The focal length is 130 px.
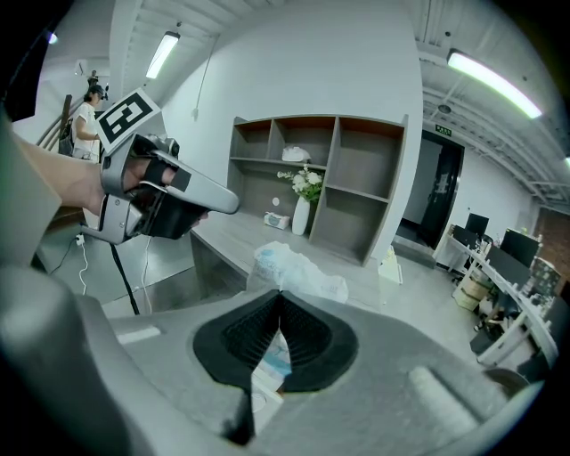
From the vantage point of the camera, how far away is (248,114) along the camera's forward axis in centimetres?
74.1

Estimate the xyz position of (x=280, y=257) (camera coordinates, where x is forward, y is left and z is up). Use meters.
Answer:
(0.127, 0.002, -0.030)

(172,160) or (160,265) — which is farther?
(160,265)

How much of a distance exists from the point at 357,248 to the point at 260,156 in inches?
29.68

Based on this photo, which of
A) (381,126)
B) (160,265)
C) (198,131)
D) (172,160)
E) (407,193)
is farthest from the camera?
(198,131)

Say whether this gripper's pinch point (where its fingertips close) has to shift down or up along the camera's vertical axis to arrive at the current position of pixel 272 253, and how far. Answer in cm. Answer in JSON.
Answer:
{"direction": "up", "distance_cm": 2.7}

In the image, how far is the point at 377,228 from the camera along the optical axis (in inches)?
18.38

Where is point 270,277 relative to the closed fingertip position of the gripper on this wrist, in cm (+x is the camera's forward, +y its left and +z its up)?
(1.4, 0.5, 0.6)

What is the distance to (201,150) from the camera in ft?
3.722

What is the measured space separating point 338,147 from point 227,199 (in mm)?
563

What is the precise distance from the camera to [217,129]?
94.2 centimetres

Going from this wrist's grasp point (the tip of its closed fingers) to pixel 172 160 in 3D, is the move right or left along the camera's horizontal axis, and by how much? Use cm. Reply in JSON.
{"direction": "left", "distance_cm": 9.6}

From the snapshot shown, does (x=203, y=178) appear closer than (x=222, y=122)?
Yes

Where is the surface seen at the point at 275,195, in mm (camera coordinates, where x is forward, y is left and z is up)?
(784, 44, 185)

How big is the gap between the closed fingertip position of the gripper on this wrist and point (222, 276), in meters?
0.967

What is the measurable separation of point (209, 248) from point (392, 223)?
2.481 ft

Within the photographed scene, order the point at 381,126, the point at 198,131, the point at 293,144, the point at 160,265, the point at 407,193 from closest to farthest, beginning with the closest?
the point at 381,126, the point at 407,193, the point at 293,144, the point at 160,265, the point at 198,131

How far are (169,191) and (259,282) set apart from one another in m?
0.121

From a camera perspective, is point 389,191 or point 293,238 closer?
point 389,191

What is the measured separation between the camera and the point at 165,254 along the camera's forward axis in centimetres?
89.9

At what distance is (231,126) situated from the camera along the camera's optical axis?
0.853 metres

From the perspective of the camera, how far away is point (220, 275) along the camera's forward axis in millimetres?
925

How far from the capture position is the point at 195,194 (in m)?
0.115

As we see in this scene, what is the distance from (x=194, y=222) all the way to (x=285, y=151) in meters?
0.535

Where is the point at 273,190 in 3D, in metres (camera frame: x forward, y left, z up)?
(0.781, 0.055, 0.217)

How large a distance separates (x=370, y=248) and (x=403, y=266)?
2309 mm

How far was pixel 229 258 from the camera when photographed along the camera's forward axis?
41.6 cm
